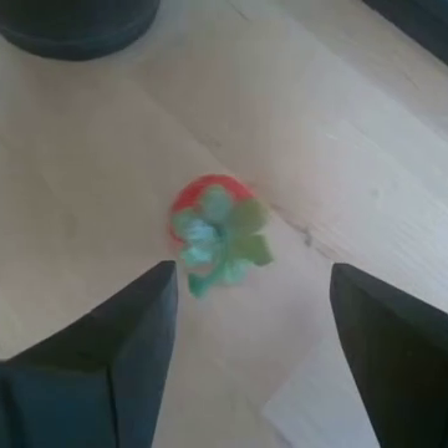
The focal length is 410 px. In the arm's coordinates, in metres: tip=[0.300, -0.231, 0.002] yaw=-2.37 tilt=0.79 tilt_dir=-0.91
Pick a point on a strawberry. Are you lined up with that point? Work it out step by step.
Strawberry: pixel (215, 230)
Going straight down, the gripper lands at: (245, 301)
Offset right in the image ≈ -0.009 m
Offset up in the image ≈ 0.020 m
Image right, in the arm's axes = (cos(yaw), sin(yaw)) = (cos(-2.37), sin(-2.37)) = (-0.717, -0.697)
Image up, in the arm's axes = (-sin(yaw), cos(yaw)) = (0.697, -0.717)
Move = offset right × image right + offset up × image up = -0.009 × (-0.717, -0.697) + 0.020 × (0.697, -0.717) = (0.020, -0.008) m
New position = tip + move = (0.300, -0.231) + (0.020, -0.008) = (0.320, -0.239) m
Distance to move = √(0.020² + (-0.008)²) = 0.022 m
Lined up (within 0.02 m)? 0.022 ≥ 0.02, so no
